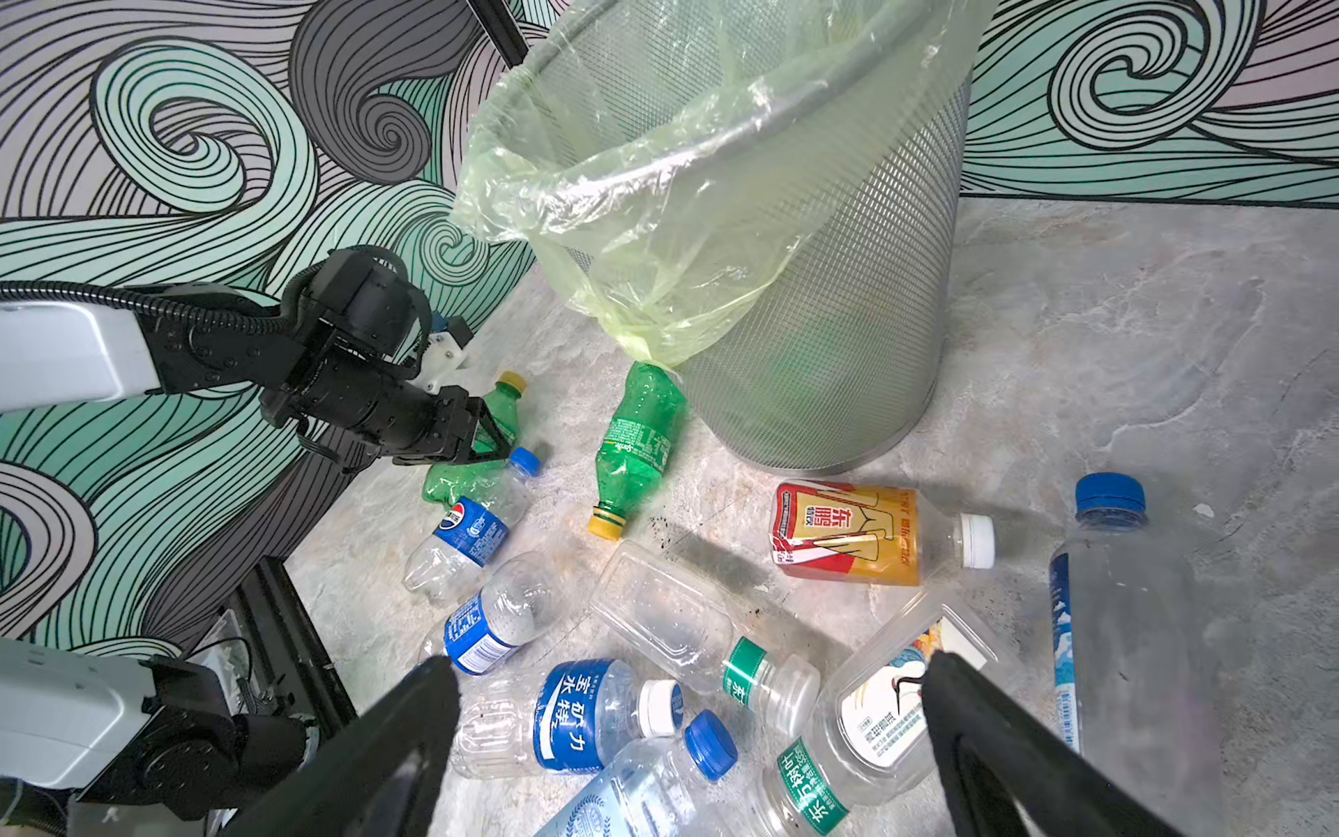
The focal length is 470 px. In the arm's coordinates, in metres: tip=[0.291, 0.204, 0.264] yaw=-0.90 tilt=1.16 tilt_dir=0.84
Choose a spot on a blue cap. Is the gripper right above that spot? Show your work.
Blue cap: pixel (708, 742)
Going straight down, the gripper lands at: (827, 751)
Gap right in the picture ≈ -0.071 m
Gap up in the picture ≈ 0.008 m
Picture right, in the arm's axes = (cos(yaw), sin(yaw)) = (cos(-0.90), sin(-0.90)) = (0.622, -0.783)
Picture up, in the arm's axes = (-sin(yaw), cos(yaw)) = (0.783, 0.622)
Move = gap right × picture right + gap up × picture up = -0.071 × (0.622, -0.783) + 0.008 × (0.783, 0.622) = (-0.038, 0.061) m
Target = tip + move = (0.291, 0.204) + (-0.038, 0.061) = (0.253, 0.265) m
Length of the move = √((-0.038)² + 0.061²) = 0.072 m
Lined up (within 0.02 m)? 0.072 ≥ 0.02, so no
